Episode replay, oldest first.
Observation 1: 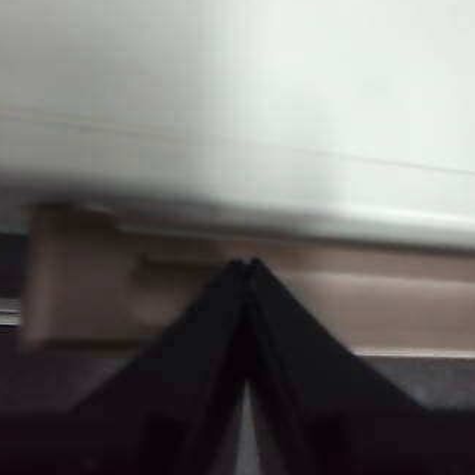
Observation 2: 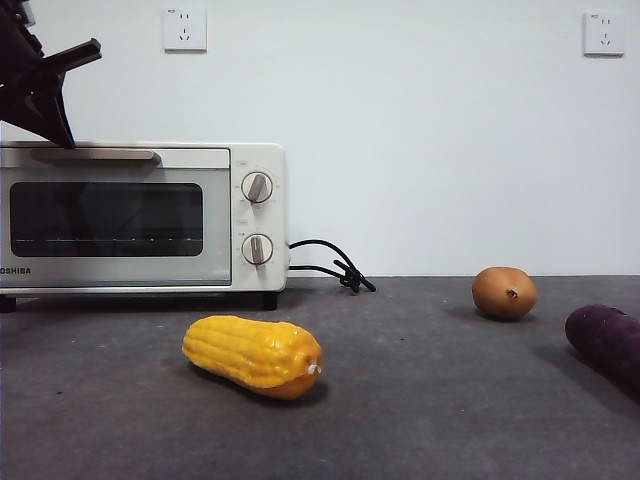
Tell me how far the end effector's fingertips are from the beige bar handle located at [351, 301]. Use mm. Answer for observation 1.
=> About 32 mm
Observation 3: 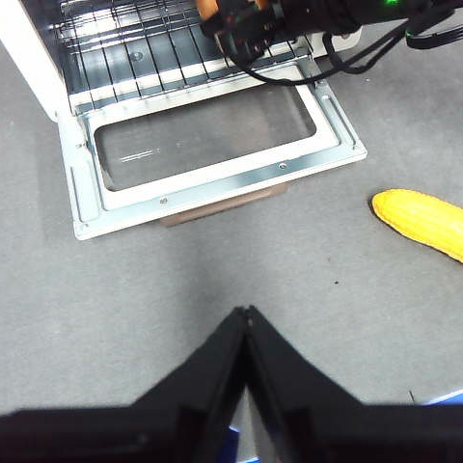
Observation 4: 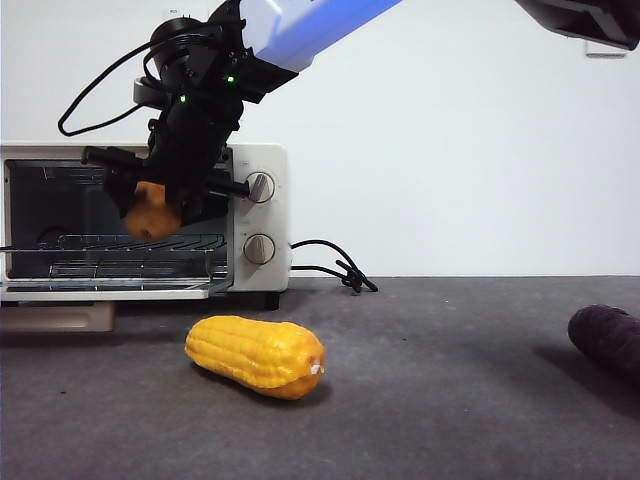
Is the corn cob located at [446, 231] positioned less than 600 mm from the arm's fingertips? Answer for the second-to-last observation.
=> Yes
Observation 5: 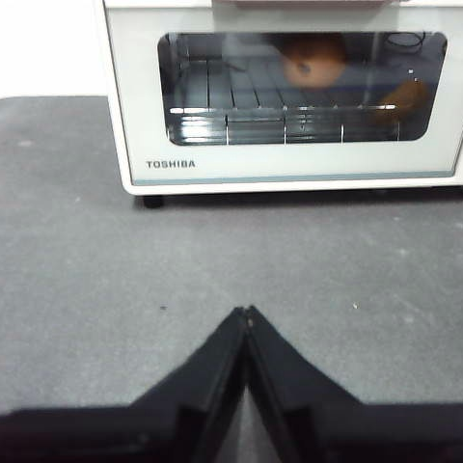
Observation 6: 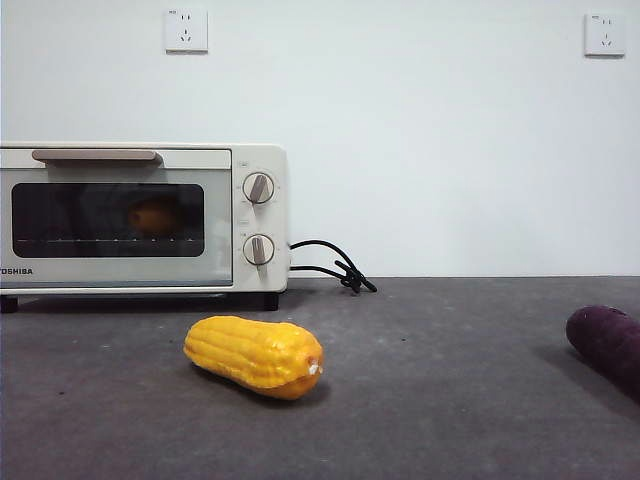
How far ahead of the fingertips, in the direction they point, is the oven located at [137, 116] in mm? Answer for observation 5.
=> About 263 mm
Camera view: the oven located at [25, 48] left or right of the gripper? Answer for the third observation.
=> Left
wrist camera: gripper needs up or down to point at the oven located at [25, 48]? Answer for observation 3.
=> Up
